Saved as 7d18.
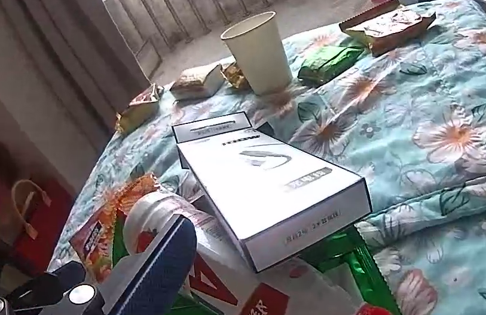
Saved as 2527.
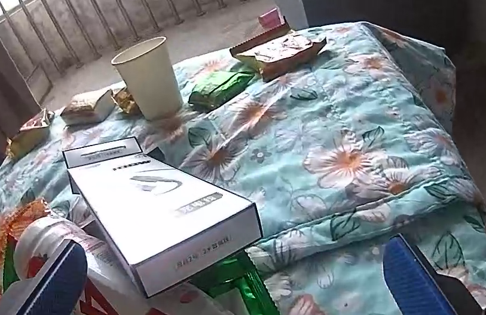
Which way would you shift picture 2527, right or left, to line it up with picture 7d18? right
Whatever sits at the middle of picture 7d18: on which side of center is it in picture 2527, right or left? left
